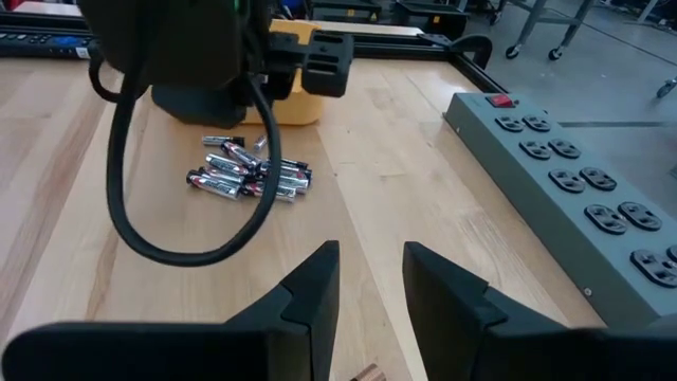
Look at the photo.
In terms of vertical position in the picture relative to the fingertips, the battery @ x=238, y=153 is further up.
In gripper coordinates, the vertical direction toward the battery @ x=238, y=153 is down.
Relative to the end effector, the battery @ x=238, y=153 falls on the left.
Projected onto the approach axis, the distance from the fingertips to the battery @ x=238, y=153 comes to 9 in.
